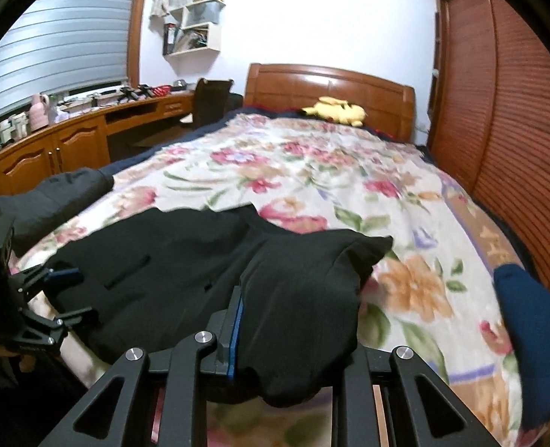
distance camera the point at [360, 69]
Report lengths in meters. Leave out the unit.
1.456
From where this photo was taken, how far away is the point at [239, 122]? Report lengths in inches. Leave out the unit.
53.4
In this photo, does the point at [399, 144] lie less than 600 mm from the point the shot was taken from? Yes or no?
No.
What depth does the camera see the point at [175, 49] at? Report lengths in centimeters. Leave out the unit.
172.1
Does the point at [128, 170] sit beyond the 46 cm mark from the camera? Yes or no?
Yes.
